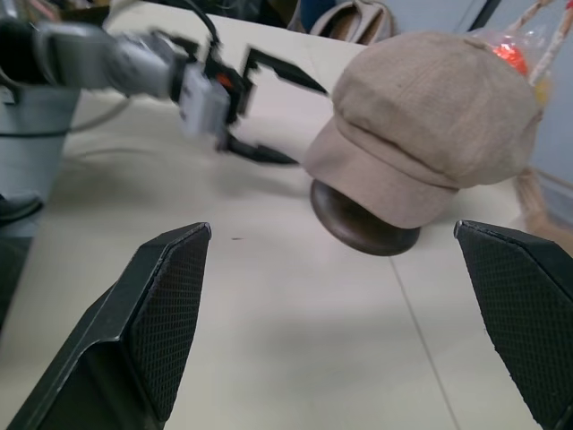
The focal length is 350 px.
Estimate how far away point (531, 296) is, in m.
0.071
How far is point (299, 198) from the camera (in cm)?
47.0
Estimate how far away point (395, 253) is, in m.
0.448
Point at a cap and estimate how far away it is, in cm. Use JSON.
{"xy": [430, 116], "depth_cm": 30.1}
